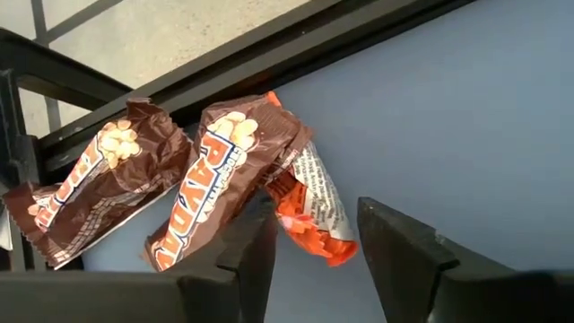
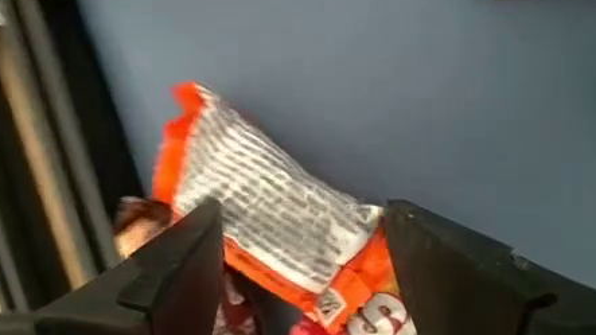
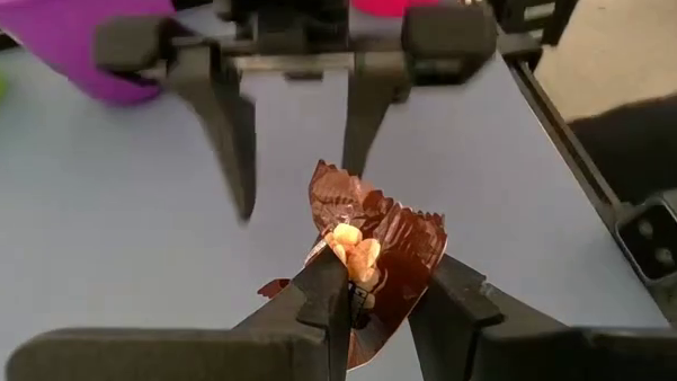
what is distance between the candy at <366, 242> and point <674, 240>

Looks like 21.4 cm.

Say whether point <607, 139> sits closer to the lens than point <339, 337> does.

No

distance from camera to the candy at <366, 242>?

Maybe 8.9 cm.

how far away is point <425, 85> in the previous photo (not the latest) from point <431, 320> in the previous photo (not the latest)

I'd say 5.3 cm.

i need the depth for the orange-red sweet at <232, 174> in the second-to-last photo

It's roughly 10.7 cm from the lens.

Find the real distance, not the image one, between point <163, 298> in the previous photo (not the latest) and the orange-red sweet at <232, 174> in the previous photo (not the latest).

Roughly 4.6 cm.

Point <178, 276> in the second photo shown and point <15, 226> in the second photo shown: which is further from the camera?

Point <15, 226> in the second photo shown is more distant.

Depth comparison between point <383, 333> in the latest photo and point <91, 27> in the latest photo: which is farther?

That would be point <91, 27> in the latest photo.

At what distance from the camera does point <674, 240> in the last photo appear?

Roughly 20.1 cm.

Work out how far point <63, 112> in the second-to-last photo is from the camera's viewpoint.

The depth is 12.8 cm.

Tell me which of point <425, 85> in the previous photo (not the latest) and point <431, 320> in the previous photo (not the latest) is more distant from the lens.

That's point <425, 85> in the previous photo (not the latest).

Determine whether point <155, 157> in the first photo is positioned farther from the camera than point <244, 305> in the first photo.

Yes

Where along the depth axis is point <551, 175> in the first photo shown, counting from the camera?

About 9.8 cm.

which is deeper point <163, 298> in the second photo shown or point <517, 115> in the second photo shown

Point <517, 115> in the second photo shown is further.

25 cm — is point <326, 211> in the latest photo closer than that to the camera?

Yes

